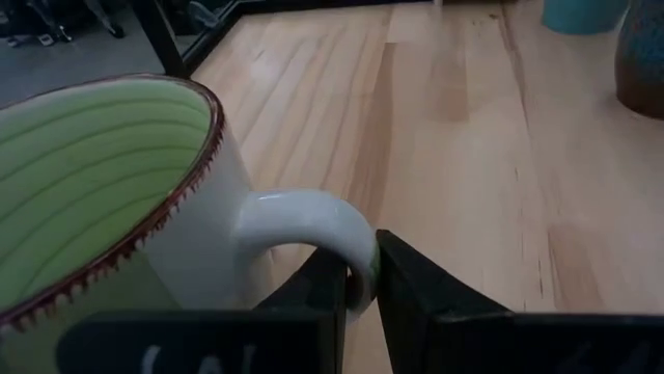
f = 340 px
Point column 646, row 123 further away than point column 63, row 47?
no
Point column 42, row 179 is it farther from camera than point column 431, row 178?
no
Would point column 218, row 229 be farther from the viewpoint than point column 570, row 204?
no
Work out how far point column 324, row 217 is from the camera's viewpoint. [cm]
About 7.9 cm.
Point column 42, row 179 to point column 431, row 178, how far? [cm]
approx 23.2 cm
